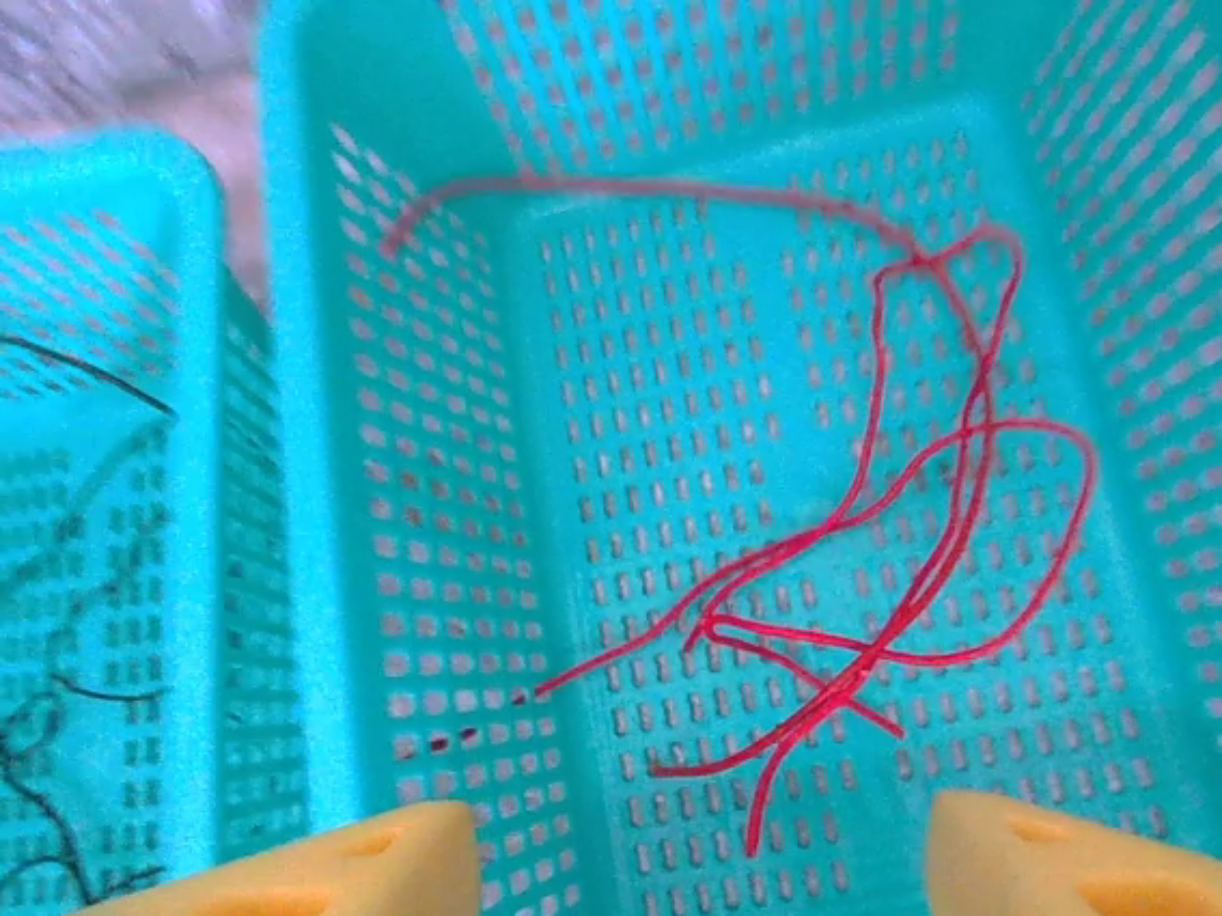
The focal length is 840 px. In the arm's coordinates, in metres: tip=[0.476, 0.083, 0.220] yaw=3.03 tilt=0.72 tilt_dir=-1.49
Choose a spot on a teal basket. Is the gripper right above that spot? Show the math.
Teal basket: at (141, 516)
Spot straight below the gripper: (795, 776)
Gap right in the picture ≈ -0.252 m
Gap up in the picture ≈ 0.101 m
Picture right, in the arm's axes = (cos(yaw), sin(yaw)) = (cos(3.03), sin(3.03)) = (-0.994, 0.111)
Picture up, in the arm's axes = (-sin(yaw), cos(yaw)) = (-0.111, -0.994)
Move = gap right · picture right + gap up · picture up = -0.252 · (-0.994, 0.111) + 0.101 · (-0.111, -0.994) = (0.239, -0.128) m
Target = tip + move = (0.476, 0.083) + (0.239, -0.128) = (0.715, -0.045) m
Distance to move = √(0.239² + (-0.128)²) = 0.271 m
Lined up (within 0.02 m)? 0.271 ≥ 0.02, so no
